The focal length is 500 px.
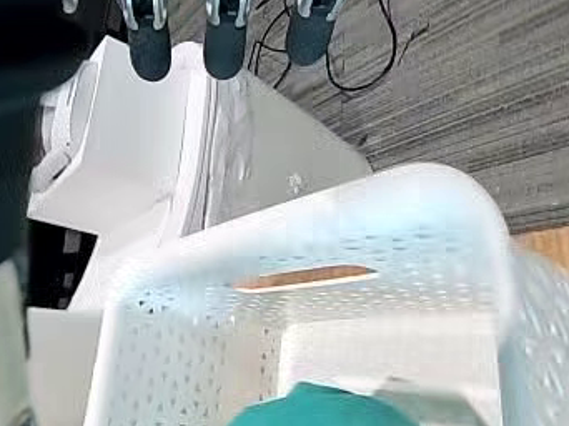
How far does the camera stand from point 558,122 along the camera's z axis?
84.3 centimetres

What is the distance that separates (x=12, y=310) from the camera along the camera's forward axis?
69 millimetres

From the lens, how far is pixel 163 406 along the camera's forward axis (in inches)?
12.73

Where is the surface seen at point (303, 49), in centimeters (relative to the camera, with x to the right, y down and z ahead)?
(0.6, -5.1, 15.7)

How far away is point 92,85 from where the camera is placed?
61.0 centimetres

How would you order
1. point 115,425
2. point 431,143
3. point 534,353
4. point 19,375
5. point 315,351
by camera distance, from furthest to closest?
1. point 431,143
2. point 315,351
3. point 115,425
4. point 534,353
5. point 19,375

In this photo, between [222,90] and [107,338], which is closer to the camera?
[107,338]

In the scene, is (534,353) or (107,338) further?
(107,338)

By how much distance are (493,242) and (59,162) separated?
64.7cm

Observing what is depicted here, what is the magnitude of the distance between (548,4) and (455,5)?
0.526 feet

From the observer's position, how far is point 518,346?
0.476ft

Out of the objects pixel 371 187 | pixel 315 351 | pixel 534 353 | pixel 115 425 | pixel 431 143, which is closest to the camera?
pixel 534 353

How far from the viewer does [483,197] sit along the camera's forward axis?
16.4 cm

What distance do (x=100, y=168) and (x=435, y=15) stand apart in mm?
721

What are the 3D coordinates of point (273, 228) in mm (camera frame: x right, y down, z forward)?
(-6, 7, 237)

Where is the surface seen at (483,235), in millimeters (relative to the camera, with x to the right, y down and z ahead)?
(56, 6, 159)

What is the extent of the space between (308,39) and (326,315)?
0.816 ft

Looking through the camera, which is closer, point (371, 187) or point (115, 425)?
point (371, 187)

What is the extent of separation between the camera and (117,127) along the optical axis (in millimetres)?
628

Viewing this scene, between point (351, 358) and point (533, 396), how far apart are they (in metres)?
0.222

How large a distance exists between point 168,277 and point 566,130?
733 millimetres

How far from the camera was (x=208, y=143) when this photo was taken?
63.0 cm

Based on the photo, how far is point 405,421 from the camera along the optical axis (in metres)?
0.273
